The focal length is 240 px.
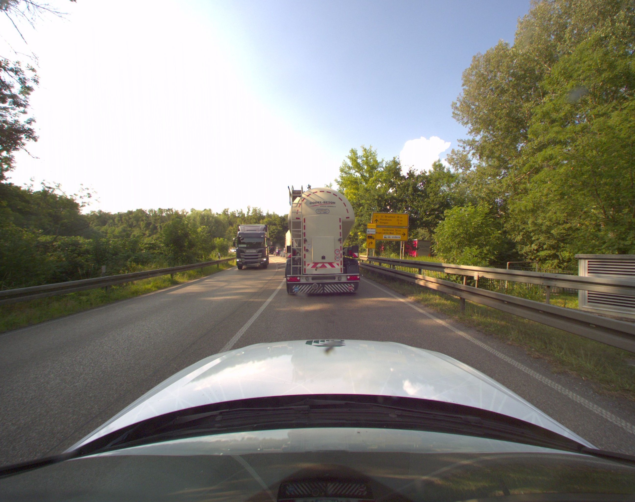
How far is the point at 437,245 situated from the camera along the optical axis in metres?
15.6

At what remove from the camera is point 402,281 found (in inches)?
390

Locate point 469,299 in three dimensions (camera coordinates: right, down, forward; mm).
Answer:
(3212, 1069, 5167)

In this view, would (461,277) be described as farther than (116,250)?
No

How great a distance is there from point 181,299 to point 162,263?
9.95 m

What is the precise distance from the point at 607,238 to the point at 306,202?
34.0 ft

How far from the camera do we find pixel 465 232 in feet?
46.5

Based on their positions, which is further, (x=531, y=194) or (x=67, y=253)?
(x=531, y=194)

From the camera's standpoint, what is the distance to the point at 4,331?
485cm

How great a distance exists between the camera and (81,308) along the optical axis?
6589 mm

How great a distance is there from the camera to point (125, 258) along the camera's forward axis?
52.7 feet

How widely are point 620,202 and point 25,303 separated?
1819 cm

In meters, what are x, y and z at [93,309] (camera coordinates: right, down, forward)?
(-6.38, 1.66, 6.63)

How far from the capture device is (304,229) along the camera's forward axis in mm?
8099

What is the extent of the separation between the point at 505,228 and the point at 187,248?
1203 inches

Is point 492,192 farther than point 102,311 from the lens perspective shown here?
Yes

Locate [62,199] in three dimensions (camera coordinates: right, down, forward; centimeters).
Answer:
(-1826, -347, 1672)

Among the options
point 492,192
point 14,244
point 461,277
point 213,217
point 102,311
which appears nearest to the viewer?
point 102,311

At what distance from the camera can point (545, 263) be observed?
2144cm

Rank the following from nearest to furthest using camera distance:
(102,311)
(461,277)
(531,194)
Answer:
(102,311) < (461,277) < (531,194)

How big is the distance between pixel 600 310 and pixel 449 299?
3.74 meters

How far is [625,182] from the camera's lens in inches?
306

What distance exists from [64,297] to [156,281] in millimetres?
3932
